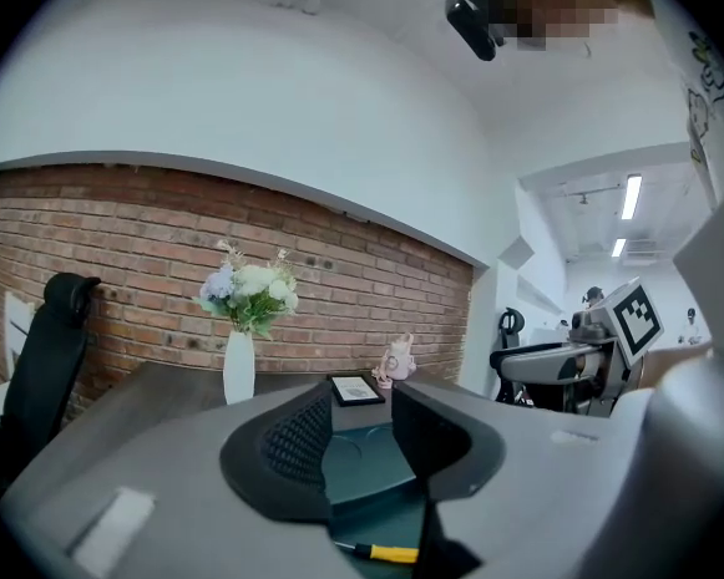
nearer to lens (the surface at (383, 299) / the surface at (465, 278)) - the surface at (383, 299)
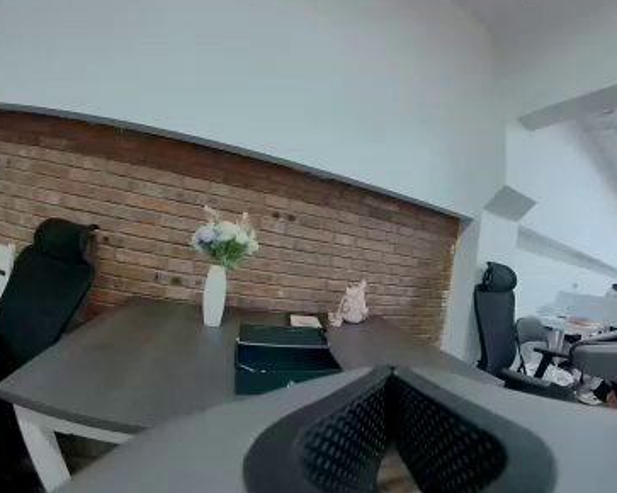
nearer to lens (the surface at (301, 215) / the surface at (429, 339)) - the surface at (301, 215)
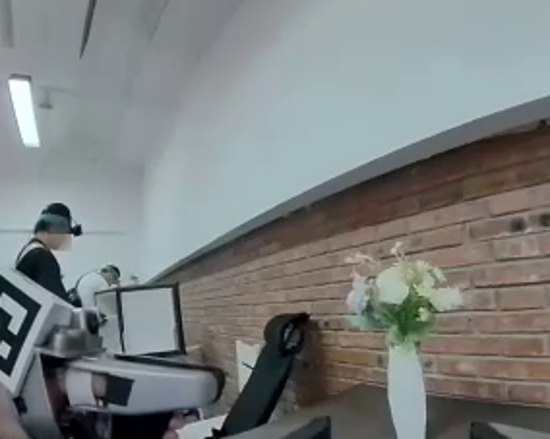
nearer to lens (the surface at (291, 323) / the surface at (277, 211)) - the surface at (291, 323)
